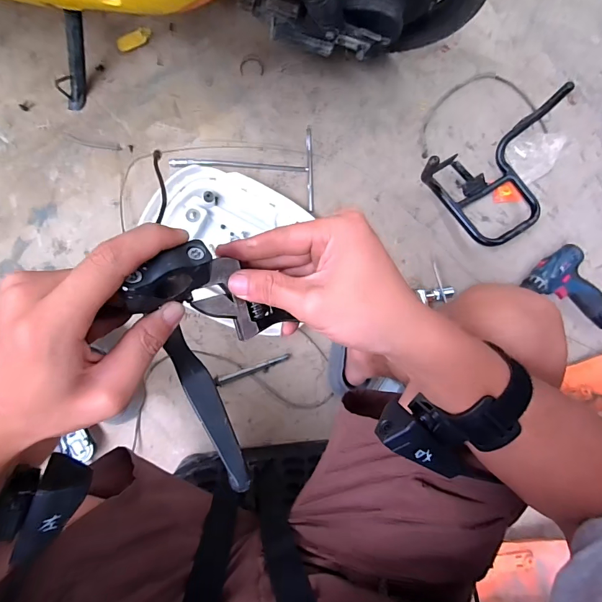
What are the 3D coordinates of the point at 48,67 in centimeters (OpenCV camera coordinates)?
(-48.3, -44.7, 71.8)

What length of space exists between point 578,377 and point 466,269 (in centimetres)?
32.4

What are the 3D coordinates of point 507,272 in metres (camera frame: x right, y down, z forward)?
(0.446, -0.061, 0.808)

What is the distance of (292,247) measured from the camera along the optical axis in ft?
0.757

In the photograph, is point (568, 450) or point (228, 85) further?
point (228, 85)

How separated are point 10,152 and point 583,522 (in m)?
0.961

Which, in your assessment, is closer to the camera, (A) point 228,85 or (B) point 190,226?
(B) point 190,226

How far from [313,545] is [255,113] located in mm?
754

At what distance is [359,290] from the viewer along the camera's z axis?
0.211 meters

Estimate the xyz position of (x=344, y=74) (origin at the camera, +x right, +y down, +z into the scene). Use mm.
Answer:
(93, -482, 801)

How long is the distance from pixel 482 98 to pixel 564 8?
32.5cm

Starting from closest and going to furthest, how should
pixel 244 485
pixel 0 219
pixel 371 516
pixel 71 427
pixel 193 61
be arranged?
pixel 71 427, pixel 244 485, pixel 371 516, pixel 0 219, pixel 193 61

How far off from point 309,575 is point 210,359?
42.8cm

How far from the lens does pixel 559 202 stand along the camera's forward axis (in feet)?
2.697

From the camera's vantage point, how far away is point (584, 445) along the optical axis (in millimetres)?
246

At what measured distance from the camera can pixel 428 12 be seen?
662 mm

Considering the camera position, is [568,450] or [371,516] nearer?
[568,450]

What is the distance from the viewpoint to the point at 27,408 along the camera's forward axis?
17.9 cm

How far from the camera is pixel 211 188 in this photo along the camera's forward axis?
2.393ft

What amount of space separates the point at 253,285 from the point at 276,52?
2.491 ft

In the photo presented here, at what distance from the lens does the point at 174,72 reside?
0.761 m

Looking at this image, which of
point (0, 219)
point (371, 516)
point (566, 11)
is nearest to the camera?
point (371, 516)

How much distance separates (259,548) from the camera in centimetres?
39.0
